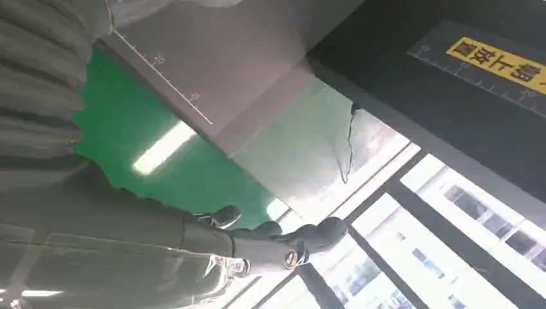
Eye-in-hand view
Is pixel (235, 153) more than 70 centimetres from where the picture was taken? No
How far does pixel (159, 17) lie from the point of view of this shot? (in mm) 211 millimetres
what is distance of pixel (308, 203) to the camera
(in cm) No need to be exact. 64 centimetres
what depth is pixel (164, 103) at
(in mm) 263 millimetres
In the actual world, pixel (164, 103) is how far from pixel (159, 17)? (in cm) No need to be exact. 8 centimetres
